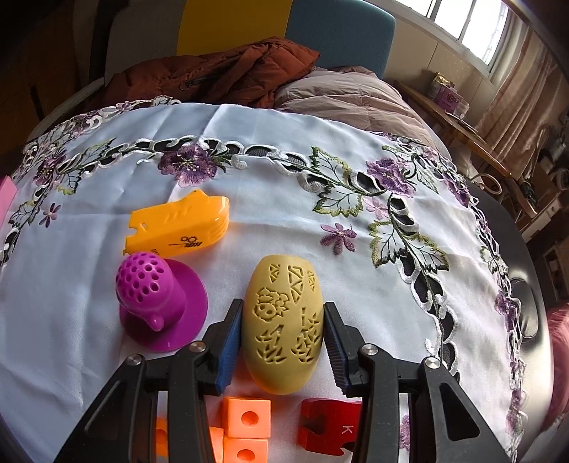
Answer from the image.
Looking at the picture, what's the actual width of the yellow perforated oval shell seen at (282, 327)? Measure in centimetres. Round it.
That'd be about 4 centimetres.

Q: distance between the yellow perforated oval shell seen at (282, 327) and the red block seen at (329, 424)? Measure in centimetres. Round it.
Somewhere around 6 centimetres.

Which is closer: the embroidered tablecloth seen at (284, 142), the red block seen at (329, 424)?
The nearer one is the red block.

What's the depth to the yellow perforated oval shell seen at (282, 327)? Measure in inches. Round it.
4 inches, roughly.

